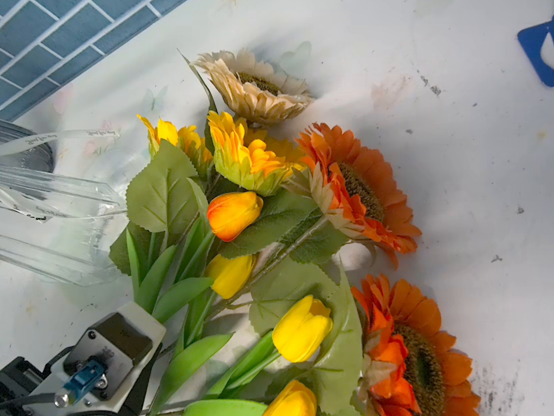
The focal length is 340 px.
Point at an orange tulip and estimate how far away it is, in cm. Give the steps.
Position in the image: (233, 208)
Edge pixels: (212, 229), (254, 193)
Apparent span = √((254 − 212)² + (229 − 193)²) = 55 px
Real span ≈ 4.2 cm
Distance from the camera = focal length × real span ÷ apparent span = 340 × 4.2 ÷ 55 = 26.0 cm
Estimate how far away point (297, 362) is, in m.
0.248
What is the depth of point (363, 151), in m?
0.252
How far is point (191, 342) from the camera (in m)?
0.302
